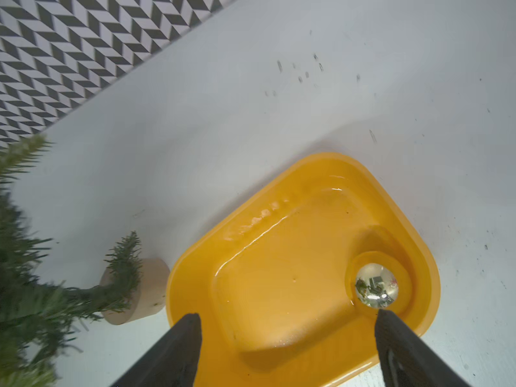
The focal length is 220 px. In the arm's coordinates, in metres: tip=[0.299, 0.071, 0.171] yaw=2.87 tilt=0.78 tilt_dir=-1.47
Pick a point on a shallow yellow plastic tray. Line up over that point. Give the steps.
Shallow yellow plastic tray: at (264, 278)
Spot straight below the gripper: (322, 284)
Gap right in the picture ≈ -0.068 m
Gap up in the picture ≈ 0.003 m
Picture right, in the arm's axes = (cos(yaw), sin(yaw)) = (cos(2.87), sin(2.87)) = (-0.963, 0.268)
Picture up, in the arm's axes = (-sin(yaw), cos(yaw)) = (-0.268, -0.963)
Move = gap right × picture right + gap up × picture up = -0.068 × (-0.963, 0.268) + 0.003 × (-0.268, -0.963) = (0.065, -0.021) m
New position = tip + move = (0.299, 0.071) + (0.065, -0.021) = (0.364, 0.050) m
Distance to move = √(0.065² + (-0.021)²) = 0.068 m
Lined up to begin with (within 0.02 m)? 0.068 ≥ 0.02, so no
